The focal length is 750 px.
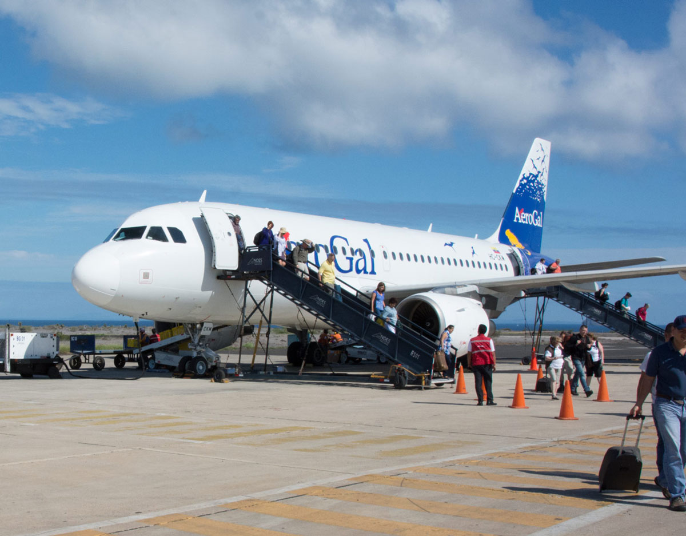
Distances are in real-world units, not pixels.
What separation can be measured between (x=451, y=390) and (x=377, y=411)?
4500 millimetres

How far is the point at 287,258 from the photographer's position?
19172mm

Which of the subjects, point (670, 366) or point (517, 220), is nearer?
point (670, 366)

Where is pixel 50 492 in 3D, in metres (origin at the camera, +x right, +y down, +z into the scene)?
(-2.57, 1.97, 6.60)

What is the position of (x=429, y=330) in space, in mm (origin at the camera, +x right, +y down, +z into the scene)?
(2481, 1813, 21703)

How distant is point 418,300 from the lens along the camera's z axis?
63.9 ft

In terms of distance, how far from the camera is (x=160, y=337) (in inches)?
895

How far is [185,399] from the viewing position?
47.0 feet

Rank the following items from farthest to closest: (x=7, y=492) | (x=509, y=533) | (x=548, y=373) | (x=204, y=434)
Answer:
(x=548, y=373), (x=204, y=434), (x=7, y=492), (x=509, y=533)

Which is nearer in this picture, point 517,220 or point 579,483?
point 579,483

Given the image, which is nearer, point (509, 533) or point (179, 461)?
point (509, 533)

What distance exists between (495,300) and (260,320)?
7691 mm

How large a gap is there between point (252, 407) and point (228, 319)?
6.42 meters

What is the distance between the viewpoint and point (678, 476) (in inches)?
245

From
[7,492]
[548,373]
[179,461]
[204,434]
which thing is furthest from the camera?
[548,373]

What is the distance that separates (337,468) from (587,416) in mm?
6229

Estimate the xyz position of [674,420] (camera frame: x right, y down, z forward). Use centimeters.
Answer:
(286, 131, 648)

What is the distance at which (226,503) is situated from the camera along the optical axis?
20.6ft

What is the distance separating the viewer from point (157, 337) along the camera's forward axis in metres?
25.4

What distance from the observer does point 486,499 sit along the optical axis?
253 inches

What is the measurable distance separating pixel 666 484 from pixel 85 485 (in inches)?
202

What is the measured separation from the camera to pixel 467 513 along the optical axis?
235 inches

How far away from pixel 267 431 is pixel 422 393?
20.8ft
